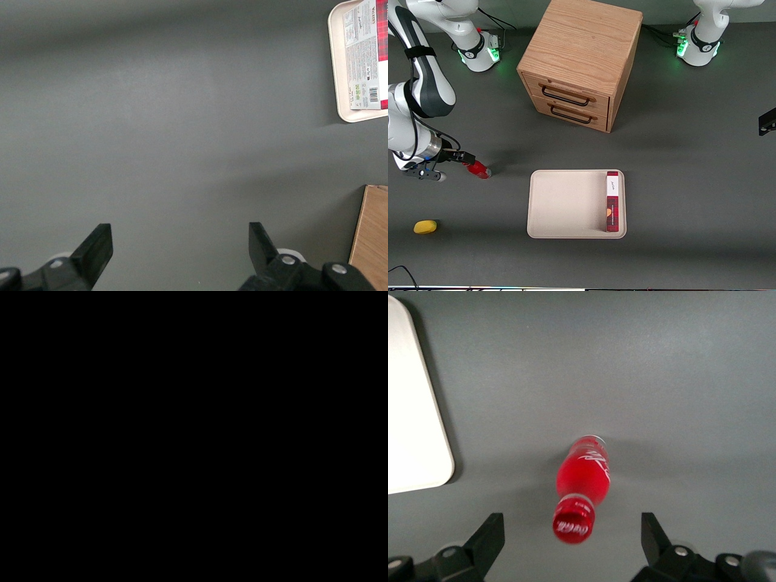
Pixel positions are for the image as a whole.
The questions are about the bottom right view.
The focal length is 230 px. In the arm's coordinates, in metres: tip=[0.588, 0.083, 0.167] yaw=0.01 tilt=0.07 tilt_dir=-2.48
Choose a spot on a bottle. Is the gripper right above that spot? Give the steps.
Bottle: pixel (583, 473)
Going straight down, the gripper lands at: (570, 517)
Error right in the image ≈ 0.006 m
Error up in the image ≈ 0.014 m
Image right, in the arm's axes = (cos(yaw), sin(yaw)) = (cos(0.01), sin(0.01)) = (1.000, 0.010)
Image up, in the arm's axes = (-sin(yaw), cos(yaw)) = (-0.010, 1.000)
Move = error right * image right + error up * image up = 0.006 * (1.000, 0.010) + 0.014 * (-0.010, 1.000) = (0.006, 0.014) m
Target = tip + move = (0.588, 0.083) + (0.006, 0.014) = (0.594, 0.097) m
Length of the move = sqrt(0.006^2 + 0.014^2) = 0.015 m
Lined up (within 0.02 m)? 0.015 < 0.02, so yes
